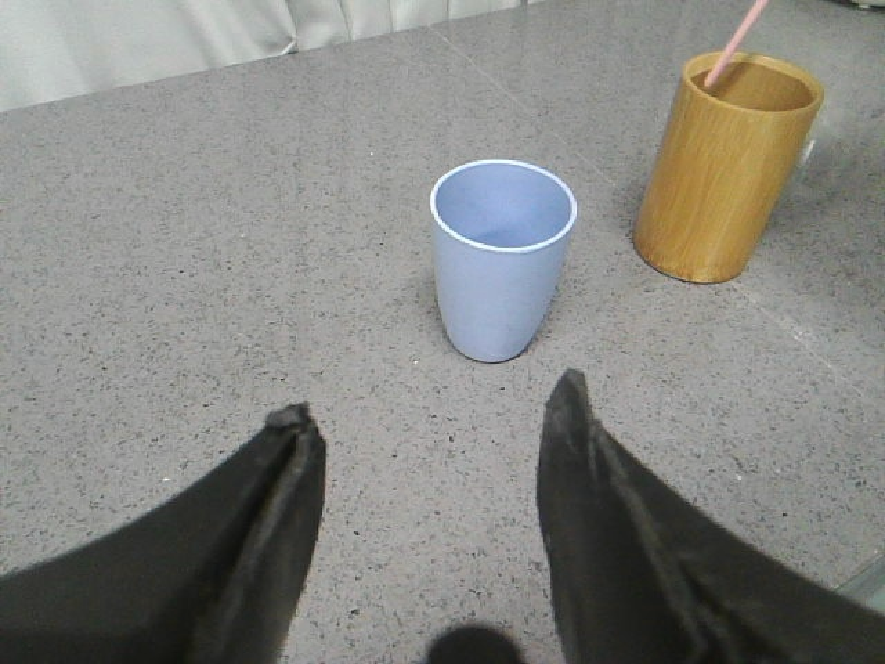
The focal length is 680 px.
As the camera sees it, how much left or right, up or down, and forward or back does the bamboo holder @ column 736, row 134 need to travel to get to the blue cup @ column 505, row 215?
132 millimeters left, 44 millimeters down and 15 millimeters forward
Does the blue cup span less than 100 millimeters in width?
yes
